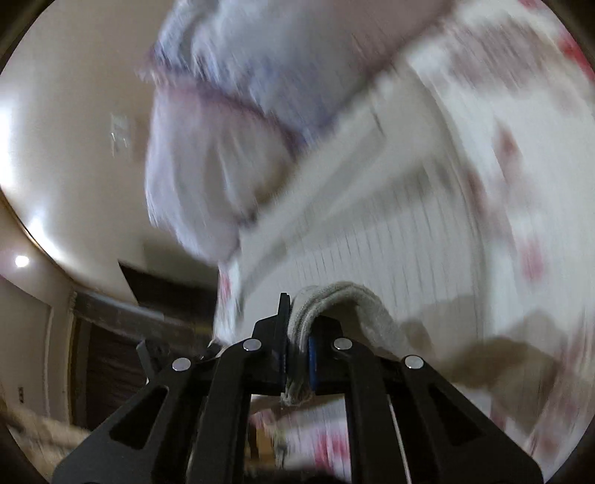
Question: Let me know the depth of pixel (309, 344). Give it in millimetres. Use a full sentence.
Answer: The distance from the camera to pixel (309, 344) is 81mm.

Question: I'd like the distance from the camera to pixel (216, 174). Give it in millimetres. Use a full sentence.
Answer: Seen from the camera, pixel (216, 174) lies at a depth of 466mm.

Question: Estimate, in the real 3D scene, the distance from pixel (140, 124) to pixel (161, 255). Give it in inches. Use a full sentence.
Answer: In the real scene, pixel (140, 124) and pixel (161, 255) are separated by 28.5in, point to point.

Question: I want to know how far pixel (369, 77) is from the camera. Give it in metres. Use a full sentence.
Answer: The depth of pixel (369, 77) is 0.276m.

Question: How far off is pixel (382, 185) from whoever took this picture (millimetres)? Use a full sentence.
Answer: Looking through the camera, pixel (382, 185) is about 234mm away.

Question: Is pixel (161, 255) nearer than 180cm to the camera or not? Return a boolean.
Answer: true

